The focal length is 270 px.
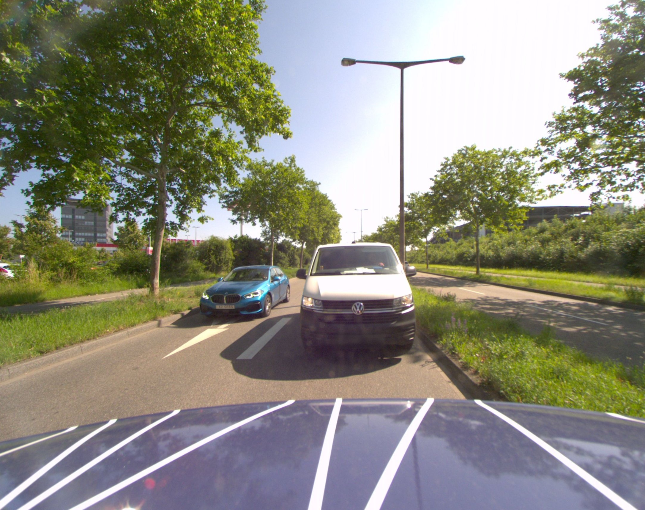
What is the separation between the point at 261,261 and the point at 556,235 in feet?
128

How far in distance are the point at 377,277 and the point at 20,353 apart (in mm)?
6020

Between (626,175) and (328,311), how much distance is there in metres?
15.9

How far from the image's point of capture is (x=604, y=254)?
856 inches

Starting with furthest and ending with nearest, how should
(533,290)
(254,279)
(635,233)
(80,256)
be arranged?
(635,233), (80,256), (533,290), (254,279)

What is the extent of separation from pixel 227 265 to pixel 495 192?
25.6m

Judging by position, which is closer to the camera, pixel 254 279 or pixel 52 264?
pixel 254 279

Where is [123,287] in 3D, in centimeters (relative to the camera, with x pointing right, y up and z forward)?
(-1143, -191, 1637)

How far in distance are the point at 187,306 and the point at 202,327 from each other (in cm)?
276

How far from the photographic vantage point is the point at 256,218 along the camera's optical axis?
73.1 feet

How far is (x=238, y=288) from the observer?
7973mm

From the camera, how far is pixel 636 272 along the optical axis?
18536mm

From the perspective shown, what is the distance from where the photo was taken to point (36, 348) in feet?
15.9

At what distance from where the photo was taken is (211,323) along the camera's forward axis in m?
7.80

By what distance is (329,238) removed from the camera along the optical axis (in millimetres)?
52575

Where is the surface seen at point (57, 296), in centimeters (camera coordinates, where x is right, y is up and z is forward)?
(-1167, -188, 1272)

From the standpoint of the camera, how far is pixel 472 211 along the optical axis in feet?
78.9

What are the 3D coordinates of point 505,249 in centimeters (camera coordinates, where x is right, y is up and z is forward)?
(2825, 81, 3994)

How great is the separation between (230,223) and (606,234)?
109 ft

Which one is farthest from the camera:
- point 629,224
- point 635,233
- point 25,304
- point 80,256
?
point 629,224

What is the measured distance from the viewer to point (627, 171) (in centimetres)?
1053

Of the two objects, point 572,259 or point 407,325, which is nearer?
point 407,325

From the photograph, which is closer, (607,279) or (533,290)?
(533,290)
